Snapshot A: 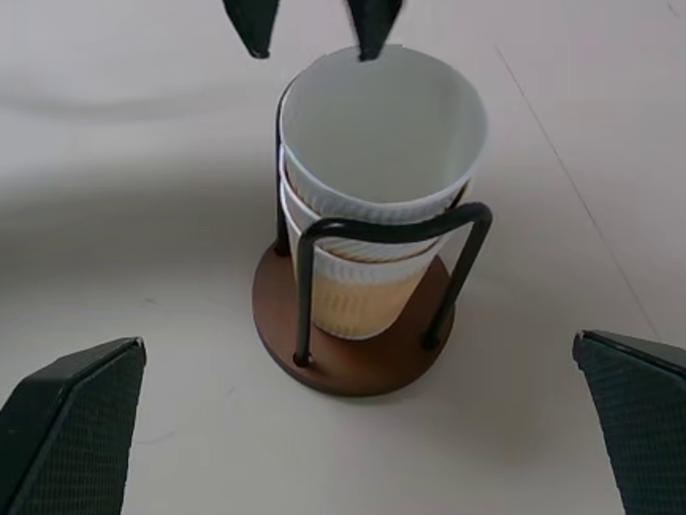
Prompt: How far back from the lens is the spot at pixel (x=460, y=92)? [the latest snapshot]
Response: It's about 9 inches away.

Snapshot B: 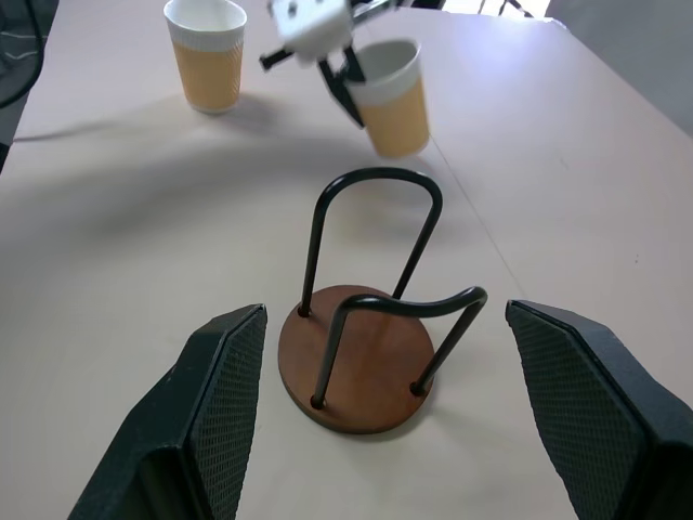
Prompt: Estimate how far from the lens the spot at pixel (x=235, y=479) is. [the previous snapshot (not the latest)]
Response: Roughly 10 inches from the viewpoint.

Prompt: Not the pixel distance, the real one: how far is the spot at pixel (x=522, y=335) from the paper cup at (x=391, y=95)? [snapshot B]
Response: It comes to 11 inches.

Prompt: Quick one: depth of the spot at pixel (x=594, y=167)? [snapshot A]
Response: 15 inches from the camera.

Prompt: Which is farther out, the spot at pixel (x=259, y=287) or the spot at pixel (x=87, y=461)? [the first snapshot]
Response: The spot at pixel (x=259, y=287) lies farther out.

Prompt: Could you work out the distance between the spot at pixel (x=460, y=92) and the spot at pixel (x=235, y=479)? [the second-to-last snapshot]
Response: Estimated: 7 inches.

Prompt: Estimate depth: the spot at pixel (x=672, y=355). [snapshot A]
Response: 3 inches from the camera.

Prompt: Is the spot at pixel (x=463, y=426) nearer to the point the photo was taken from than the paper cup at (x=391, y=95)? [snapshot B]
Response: yes

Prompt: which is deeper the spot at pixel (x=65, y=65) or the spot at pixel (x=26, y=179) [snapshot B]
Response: The farther one is the spot at pixel (x=65, y=65).

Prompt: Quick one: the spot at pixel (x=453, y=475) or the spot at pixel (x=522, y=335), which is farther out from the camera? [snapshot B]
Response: The spot at pixel (x=453, y=475) is deeper.

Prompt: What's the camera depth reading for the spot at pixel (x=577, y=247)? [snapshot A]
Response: 14 inches from the camera.

